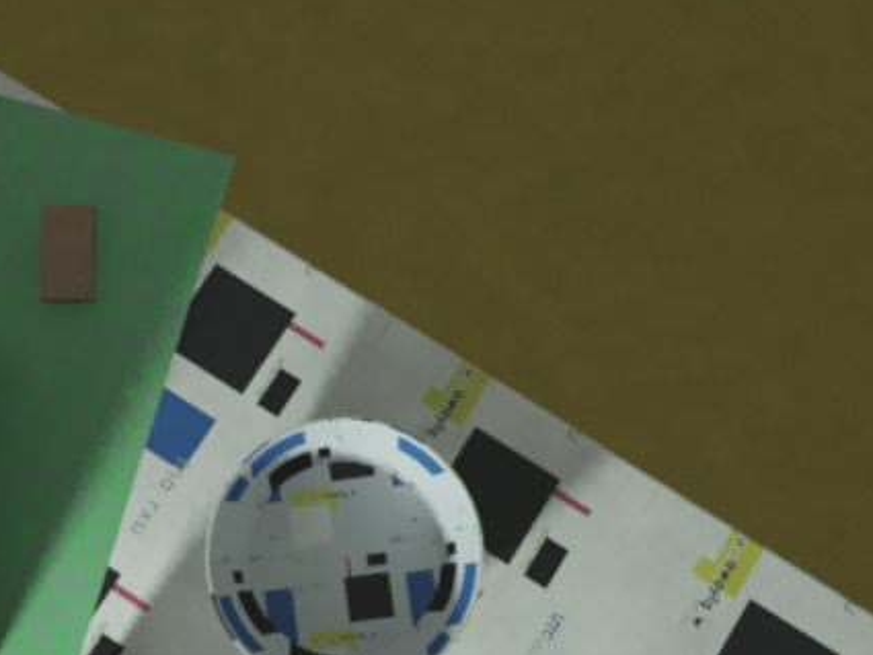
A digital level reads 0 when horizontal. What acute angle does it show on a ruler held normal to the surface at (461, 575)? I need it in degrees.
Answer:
19
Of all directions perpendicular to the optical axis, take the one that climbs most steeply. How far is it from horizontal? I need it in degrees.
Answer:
16
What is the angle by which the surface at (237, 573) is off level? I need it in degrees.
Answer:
69
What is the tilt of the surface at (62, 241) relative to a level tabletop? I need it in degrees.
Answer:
0
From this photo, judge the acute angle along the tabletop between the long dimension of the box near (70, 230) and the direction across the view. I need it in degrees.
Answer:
87
